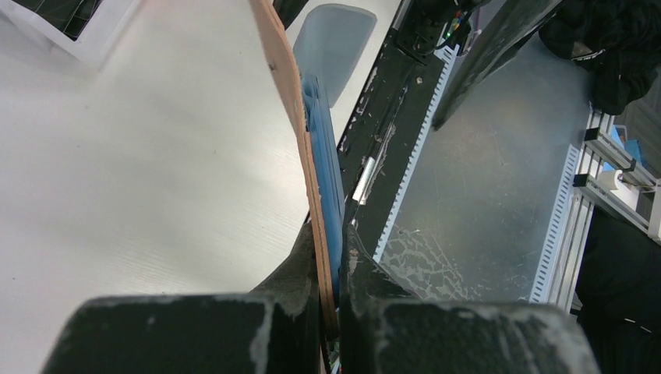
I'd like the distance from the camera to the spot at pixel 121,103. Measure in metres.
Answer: About 0.376 m
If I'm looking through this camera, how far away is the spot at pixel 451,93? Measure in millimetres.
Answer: About 152 mm
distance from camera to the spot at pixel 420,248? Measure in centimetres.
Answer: About 53.0 cm
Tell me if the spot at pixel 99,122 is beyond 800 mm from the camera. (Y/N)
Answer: N
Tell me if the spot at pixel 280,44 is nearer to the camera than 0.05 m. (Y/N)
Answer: N
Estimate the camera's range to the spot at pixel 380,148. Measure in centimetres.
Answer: About 51.0 cm
